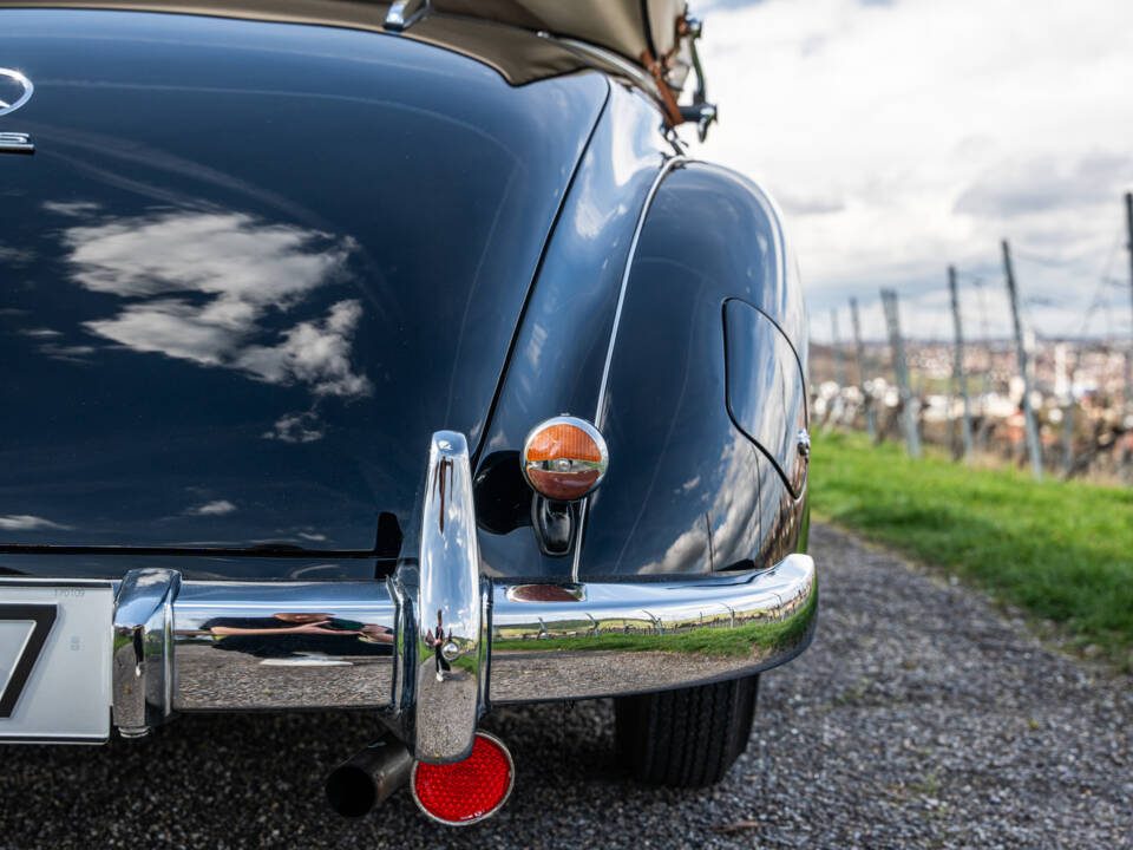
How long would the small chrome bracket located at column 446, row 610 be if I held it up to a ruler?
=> Measured along its longest side, the small chrome bracket located at column 446, row 610 is about 10.1 in.
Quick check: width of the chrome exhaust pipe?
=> To grasp the chrome exhaust pipe, the gripper must open about 1.7 in.
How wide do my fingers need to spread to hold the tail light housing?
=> To grasp the tail light housing, the gripper must open about 2.8 in.
